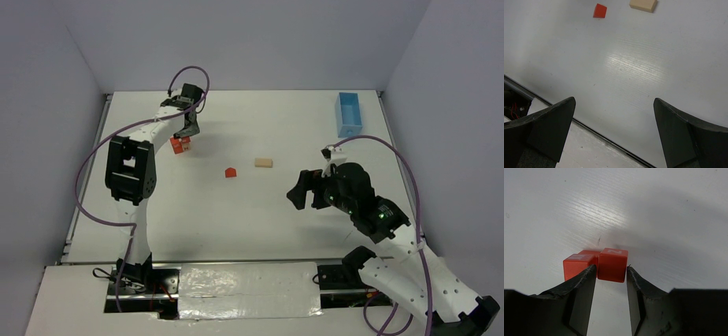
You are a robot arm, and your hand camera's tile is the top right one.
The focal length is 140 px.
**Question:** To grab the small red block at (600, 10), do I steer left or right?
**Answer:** left

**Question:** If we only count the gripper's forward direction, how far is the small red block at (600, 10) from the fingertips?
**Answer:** 0.299m

